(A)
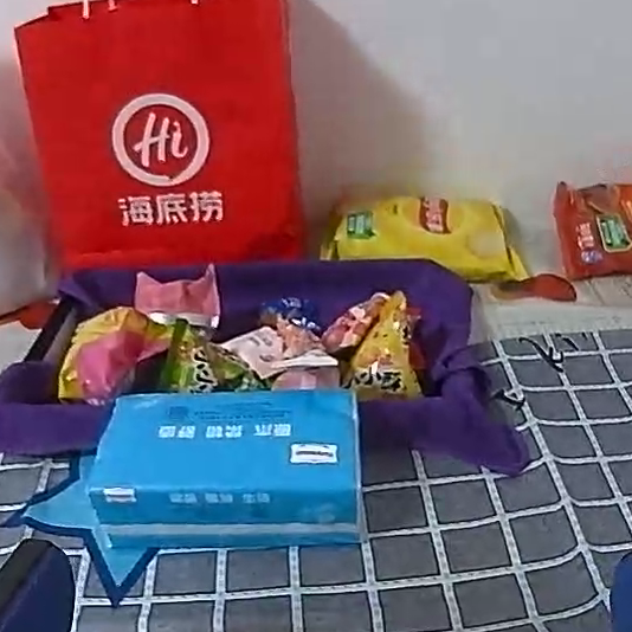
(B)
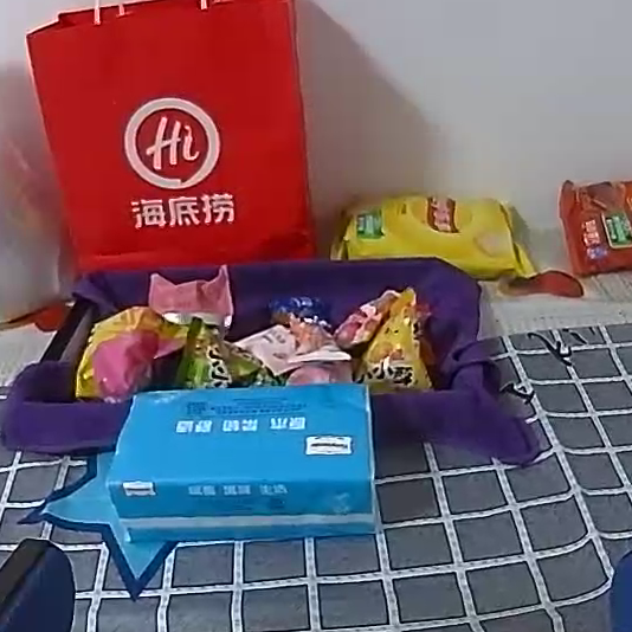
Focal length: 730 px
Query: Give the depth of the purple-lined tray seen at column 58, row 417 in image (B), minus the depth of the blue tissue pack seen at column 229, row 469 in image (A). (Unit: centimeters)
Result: 8.6 cm
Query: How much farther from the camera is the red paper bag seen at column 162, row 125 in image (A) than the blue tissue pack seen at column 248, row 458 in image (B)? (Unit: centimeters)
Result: 17.0 cm
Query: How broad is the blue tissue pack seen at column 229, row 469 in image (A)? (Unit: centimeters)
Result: Approximately 9.3 cm
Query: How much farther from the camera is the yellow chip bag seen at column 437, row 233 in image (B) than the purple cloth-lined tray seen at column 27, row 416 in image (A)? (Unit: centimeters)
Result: 20.8 cm
